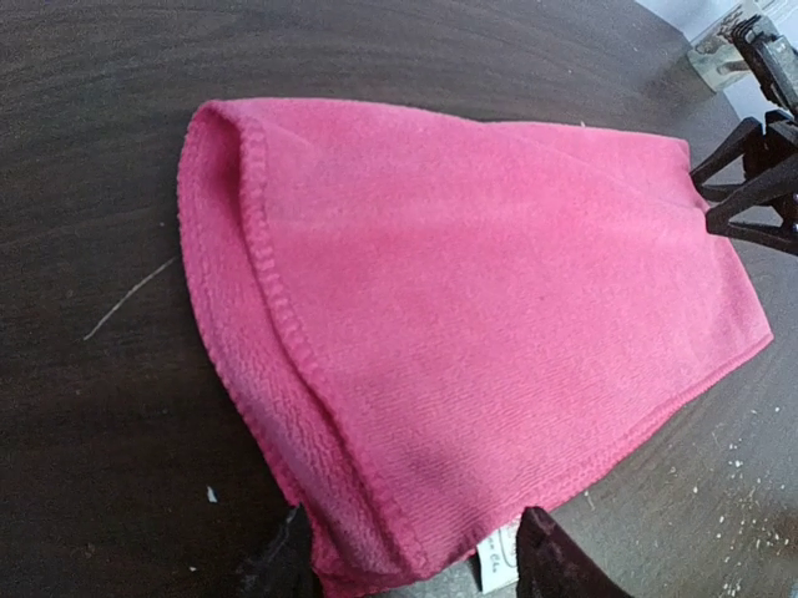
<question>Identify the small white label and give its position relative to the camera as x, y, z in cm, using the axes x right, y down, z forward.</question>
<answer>(2.8, 7.5, 11.7)</answer>
